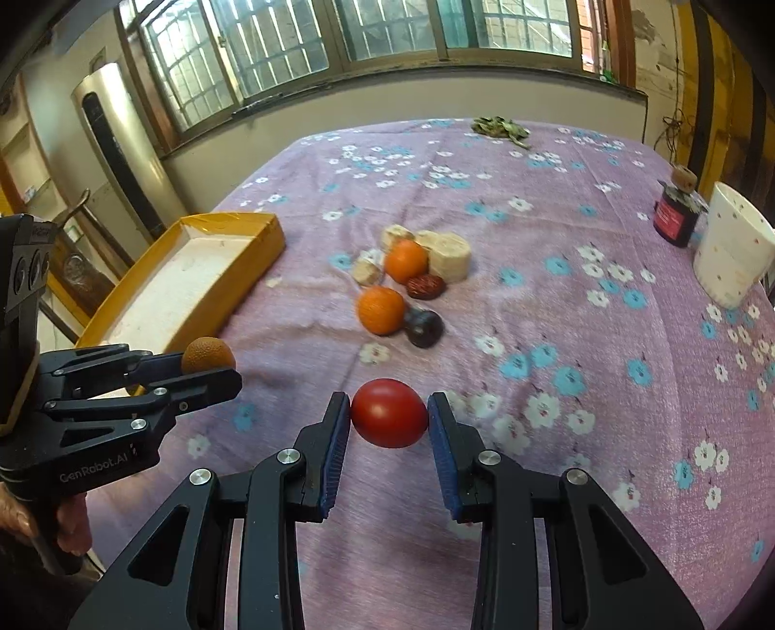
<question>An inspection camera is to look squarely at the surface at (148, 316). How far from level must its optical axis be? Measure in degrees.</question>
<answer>87 deg.</answer>
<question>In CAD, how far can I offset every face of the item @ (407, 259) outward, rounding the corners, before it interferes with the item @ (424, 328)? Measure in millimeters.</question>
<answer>37 millimeters.</answer>
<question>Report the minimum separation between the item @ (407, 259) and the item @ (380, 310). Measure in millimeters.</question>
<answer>26 millimeters.</answer>
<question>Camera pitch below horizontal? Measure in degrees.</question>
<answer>49 deg.</answer>
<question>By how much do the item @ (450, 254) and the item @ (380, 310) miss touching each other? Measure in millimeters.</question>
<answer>40 millimeters.</answer>
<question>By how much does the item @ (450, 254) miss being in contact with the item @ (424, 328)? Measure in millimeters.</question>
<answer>39 millimeters.</answer>
